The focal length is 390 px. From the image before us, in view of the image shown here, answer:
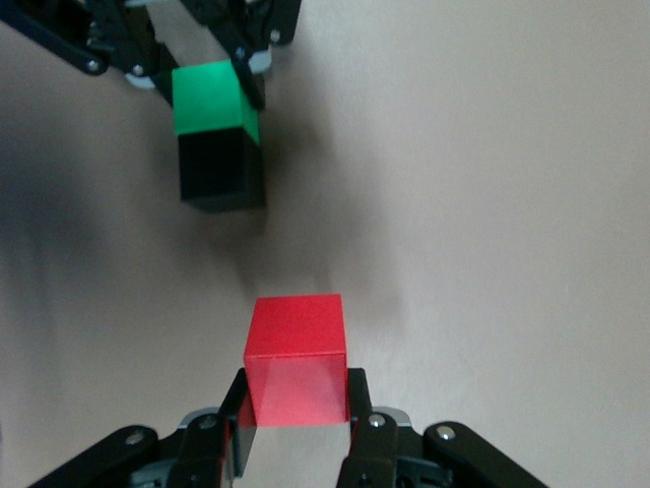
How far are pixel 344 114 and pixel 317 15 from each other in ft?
0.198

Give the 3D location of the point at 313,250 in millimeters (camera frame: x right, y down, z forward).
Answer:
(-8, 3, 228)

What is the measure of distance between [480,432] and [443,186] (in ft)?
0.467

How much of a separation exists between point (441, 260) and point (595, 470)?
147 mm

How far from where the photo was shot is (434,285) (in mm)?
225

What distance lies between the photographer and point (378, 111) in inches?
8.95

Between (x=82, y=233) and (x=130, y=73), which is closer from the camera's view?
(x=130, y=73)

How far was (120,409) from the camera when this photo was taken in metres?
0.232

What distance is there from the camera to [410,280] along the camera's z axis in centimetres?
22.6

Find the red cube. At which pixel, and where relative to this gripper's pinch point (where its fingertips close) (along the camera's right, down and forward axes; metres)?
(296, 356), offset (0.001, -0.024, -0.037)

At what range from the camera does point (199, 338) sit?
0.757ft

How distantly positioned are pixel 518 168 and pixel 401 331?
0.115 metres

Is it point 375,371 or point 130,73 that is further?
point 375,371

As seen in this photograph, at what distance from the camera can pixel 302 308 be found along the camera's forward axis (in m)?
0.149

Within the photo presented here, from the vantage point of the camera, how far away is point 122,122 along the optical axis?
0.232m

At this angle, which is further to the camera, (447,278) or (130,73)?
(447,278)

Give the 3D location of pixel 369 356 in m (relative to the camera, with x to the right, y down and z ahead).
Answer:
(0.024, 0.064, 0.227)

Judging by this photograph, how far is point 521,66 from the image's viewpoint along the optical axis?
0.224 m
